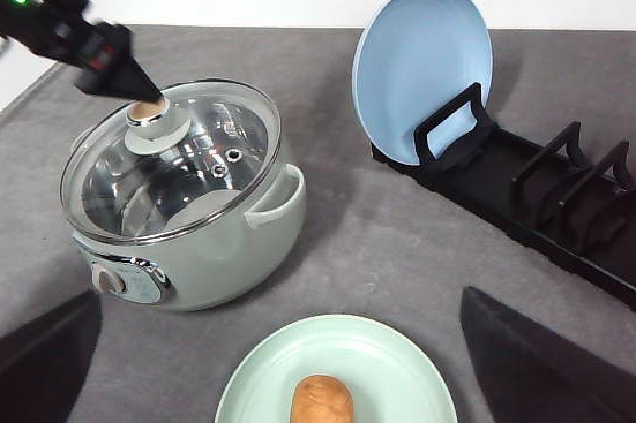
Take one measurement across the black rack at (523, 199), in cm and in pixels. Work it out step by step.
Real size ≈ 11.5 cm
Edge pixels: (505, 231), (564, 129)
Apparent size = sqrt((564 - 505)^2 + (231 - 129)^2) = 118 px
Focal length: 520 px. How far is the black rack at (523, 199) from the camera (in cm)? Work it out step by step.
Depth = focal length * real size / apparent size = 520 * 11.5 / 118 = 50.7 cm
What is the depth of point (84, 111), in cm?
90.5
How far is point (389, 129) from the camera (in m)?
0.592
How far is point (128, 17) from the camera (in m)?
1.105
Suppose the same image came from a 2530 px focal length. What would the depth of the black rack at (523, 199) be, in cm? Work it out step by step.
Depth = focal length * real size / apparent size = 2530 * 11.5 / 118 = 246.6 cm
